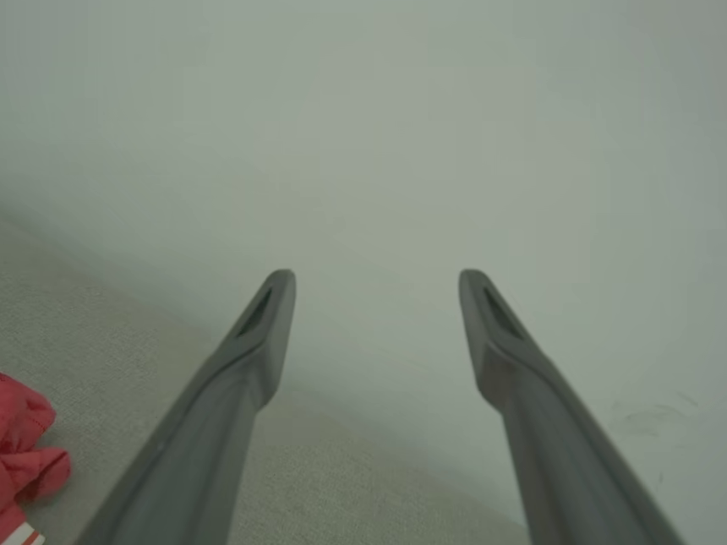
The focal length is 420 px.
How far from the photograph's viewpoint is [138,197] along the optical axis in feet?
1.99

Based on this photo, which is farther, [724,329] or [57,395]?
[724,329]

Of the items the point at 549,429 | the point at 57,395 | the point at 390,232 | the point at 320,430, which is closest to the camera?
the point at 549,429

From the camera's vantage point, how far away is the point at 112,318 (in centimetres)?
42.4

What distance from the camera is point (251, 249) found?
22.80 inches

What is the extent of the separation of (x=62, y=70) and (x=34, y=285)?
1.193ft

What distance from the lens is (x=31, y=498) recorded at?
24.5cm

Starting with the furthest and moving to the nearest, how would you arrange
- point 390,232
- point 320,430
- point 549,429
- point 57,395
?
1. point 390,232
2. point 320,430
3. point 57,395
4. point 549,429

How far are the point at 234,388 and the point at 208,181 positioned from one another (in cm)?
54.6

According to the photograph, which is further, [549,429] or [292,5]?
[292,5]

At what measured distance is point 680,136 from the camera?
40.7cm

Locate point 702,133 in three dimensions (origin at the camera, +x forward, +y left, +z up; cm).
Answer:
(40.0, -34.9, 14.3)

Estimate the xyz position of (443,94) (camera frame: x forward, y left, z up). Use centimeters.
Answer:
(45.8, -9.1, 20.3)

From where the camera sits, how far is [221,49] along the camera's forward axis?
51.0cm

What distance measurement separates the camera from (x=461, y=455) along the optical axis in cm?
58.6

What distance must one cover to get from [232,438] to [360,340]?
0.51 meters

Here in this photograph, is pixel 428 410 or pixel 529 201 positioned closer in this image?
pixel 529 201

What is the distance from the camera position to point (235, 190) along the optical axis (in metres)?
0.56

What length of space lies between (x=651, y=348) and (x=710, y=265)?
4.49 inches

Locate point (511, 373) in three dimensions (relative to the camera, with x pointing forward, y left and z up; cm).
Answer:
(7.8, -2.8, -1.9)

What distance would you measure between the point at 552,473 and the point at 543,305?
47.6 centimetres

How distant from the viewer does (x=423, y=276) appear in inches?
20.70

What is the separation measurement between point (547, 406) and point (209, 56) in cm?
58.6
